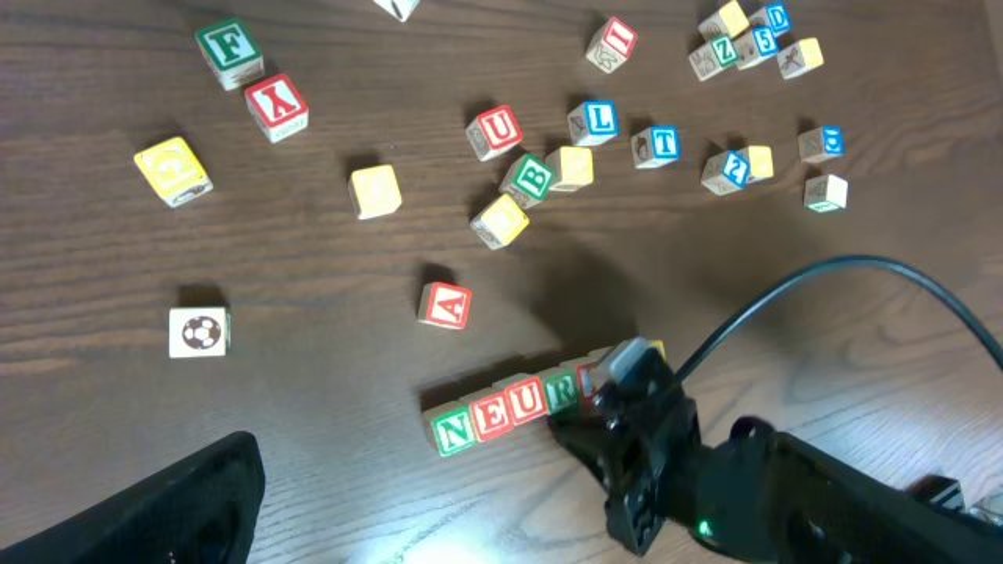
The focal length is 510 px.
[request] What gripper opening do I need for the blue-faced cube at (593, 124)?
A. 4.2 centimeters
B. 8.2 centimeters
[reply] A
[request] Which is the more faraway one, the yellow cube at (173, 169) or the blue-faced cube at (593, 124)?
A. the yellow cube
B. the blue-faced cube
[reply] B
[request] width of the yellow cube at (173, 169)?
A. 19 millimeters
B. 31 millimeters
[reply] B
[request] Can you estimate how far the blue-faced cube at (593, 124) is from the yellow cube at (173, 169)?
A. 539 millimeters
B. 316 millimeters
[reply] B
